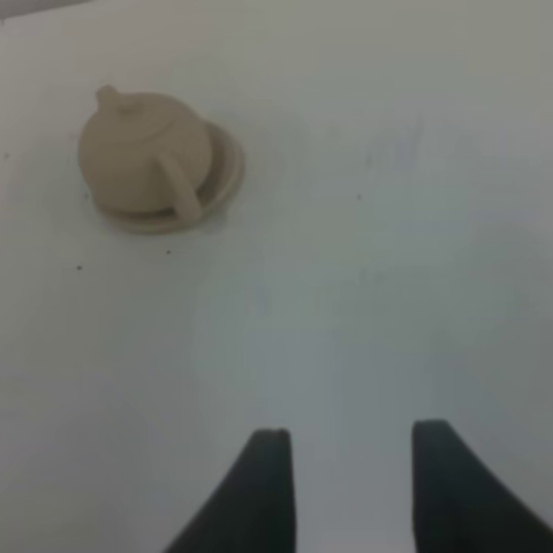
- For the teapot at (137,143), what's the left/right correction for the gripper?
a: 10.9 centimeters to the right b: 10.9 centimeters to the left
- b
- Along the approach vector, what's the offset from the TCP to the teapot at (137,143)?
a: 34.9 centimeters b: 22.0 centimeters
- a
